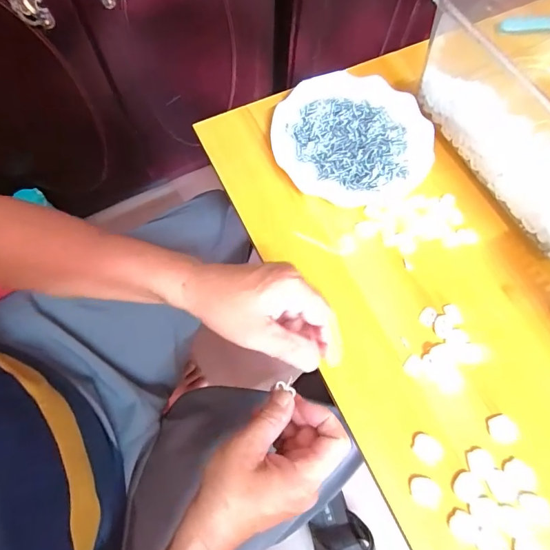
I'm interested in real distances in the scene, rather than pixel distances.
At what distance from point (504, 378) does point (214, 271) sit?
0.958ft

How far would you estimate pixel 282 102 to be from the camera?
1.543ft

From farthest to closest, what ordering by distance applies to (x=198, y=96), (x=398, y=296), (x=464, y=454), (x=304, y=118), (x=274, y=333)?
(x=198, y=96) → (x=304, y=118) → (x=398, y=296) → (x=464, y=454) → (x=274, y=333)

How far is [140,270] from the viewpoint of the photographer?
0.312 meters

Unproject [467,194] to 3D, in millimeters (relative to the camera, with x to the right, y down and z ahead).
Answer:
(219, -93, 451)

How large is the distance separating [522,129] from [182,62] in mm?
558

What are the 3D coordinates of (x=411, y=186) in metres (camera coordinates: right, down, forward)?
(0.152, -0.101, 0.441)

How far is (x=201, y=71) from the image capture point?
71.7 cm

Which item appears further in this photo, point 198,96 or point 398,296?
point 198,96

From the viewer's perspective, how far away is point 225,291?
0.306 m

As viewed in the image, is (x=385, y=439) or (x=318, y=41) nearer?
(x=385, y=439)

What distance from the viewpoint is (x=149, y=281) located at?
313 mm

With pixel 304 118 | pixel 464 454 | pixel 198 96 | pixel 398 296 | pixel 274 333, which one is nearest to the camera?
pixel 274 333

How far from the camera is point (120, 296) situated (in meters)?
0.345

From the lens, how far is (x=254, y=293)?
301mm

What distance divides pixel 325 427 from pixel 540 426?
0.208 meters

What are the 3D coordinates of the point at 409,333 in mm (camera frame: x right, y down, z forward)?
(133, 57, 399)

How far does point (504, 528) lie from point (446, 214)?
29.4cm

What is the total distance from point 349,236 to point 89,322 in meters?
0.312

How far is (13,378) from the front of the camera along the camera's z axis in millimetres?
345

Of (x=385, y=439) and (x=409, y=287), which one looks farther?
(x=409, y=287)

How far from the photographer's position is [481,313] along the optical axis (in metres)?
0.405

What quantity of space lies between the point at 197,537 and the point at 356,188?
352 millimetres
